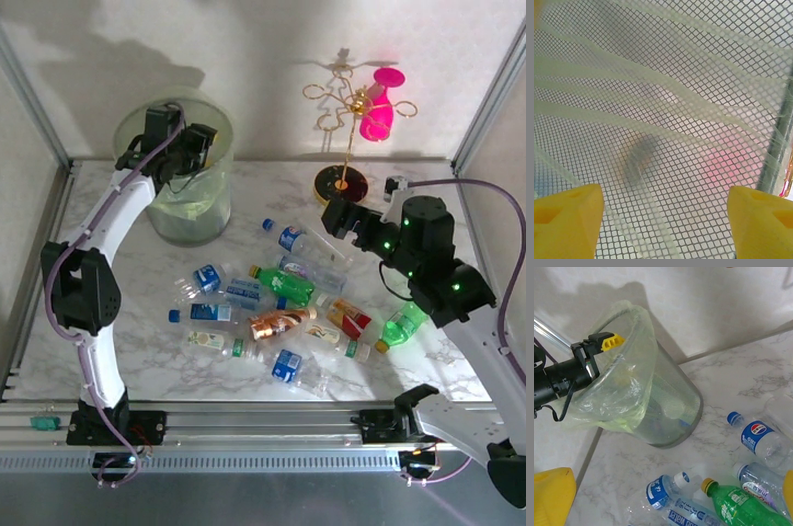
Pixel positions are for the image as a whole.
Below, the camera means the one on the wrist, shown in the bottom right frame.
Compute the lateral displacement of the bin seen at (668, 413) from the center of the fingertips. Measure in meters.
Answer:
0.027 to the left
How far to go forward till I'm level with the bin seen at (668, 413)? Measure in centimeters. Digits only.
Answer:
35.3
